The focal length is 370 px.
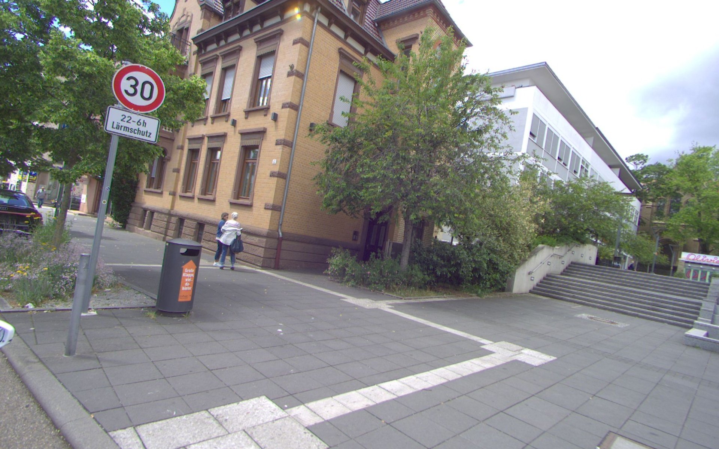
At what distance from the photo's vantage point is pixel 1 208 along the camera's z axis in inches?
369

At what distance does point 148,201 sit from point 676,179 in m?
69.8

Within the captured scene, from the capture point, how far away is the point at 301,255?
44.0 feet

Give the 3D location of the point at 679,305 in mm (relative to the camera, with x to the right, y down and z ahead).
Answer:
(11167, 2388, 12978)

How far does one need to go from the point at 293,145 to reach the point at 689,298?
52.7 feet

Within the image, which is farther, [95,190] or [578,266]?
[95,190]

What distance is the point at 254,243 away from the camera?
500 inches

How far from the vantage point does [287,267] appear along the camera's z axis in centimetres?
1295

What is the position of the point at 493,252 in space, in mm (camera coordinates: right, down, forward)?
(4888, 640, 13622)

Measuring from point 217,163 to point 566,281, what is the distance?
1556 centimetres

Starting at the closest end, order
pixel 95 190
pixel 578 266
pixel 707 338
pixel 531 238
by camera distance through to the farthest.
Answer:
pixel 707 338 < pixel 531 238 < pixel 578 266 < pixel 95 190

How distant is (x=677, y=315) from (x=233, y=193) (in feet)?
53.1

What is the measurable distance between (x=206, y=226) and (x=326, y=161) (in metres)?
6.42

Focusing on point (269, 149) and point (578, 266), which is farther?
point (578, 266)

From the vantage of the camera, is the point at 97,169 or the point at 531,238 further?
the point at 531,238

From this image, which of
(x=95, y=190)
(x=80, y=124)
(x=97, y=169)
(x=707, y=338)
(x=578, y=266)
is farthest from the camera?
(x=95, y=190)

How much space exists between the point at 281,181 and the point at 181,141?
26.7 feet

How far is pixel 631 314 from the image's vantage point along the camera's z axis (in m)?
12.8

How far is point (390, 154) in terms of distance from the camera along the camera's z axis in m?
9.34

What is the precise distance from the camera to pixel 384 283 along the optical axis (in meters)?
10.8

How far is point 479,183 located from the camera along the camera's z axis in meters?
10.4

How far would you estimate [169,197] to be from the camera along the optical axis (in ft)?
58.4

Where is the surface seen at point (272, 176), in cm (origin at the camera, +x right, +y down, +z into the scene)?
(-302, -191, 1260)
